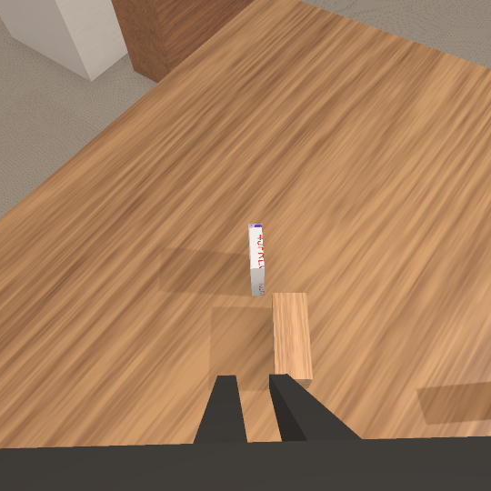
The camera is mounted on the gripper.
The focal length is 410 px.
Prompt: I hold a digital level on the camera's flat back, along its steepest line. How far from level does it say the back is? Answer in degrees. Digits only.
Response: 29

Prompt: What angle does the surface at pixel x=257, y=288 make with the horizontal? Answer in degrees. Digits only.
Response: 90

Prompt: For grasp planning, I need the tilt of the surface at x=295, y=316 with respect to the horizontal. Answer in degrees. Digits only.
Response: 0

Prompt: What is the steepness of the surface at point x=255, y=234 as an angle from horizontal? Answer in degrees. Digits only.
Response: 0

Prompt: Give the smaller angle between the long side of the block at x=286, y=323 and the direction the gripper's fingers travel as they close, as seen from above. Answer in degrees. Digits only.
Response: 87

